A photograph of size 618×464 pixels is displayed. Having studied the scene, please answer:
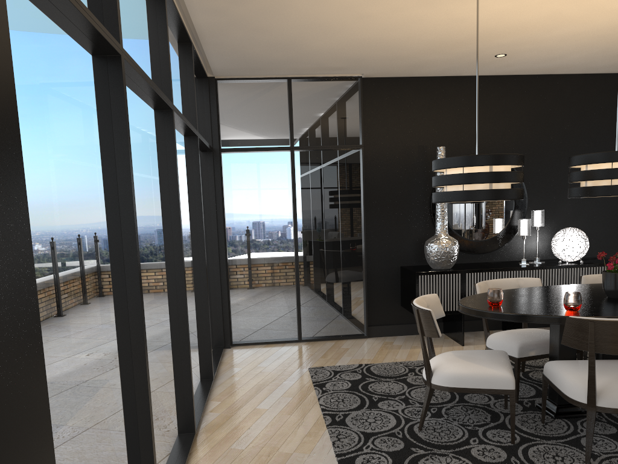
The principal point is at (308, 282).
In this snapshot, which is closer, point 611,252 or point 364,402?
point 364,402

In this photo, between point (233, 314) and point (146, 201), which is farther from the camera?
point (233, 314)

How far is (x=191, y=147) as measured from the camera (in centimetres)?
418

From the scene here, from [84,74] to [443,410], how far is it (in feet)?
9.64

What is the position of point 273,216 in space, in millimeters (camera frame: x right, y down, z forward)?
(-375, -695, 5569)

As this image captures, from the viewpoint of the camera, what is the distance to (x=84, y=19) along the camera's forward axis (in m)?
1.65

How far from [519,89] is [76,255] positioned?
535 centimetres

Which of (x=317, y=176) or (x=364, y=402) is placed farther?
(x=317, y=176)

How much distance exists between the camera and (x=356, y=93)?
549 centimetres

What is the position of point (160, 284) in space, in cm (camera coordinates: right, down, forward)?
(-78, 1, 281)

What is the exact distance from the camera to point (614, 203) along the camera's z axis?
5893 millimetres

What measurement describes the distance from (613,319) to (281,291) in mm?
3516

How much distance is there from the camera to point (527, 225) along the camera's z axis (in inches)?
217

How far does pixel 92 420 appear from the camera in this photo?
1.68m

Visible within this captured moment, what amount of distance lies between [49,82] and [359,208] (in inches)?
172

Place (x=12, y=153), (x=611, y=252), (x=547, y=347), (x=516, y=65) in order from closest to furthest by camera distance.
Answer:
1. (x=12, y=153)
2. (x=547, y=347)
3. (x=516, y=65)
4. (x=611, y=252)

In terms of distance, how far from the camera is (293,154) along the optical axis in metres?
5.45

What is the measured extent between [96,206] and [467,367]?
2.30 meters

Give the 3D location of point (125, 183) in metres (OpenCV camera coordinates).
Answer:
(-0.72, -0.39, 2.09)

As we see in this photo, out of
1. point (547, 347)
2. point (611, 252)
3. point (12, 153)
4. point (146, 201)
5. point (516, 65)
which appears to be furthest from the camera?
point (611, 252)

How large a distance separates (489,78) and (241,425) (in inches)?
173

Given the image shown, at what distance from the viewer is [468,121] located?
5.63 metres

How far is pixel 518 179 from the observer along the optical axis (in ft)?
10.1
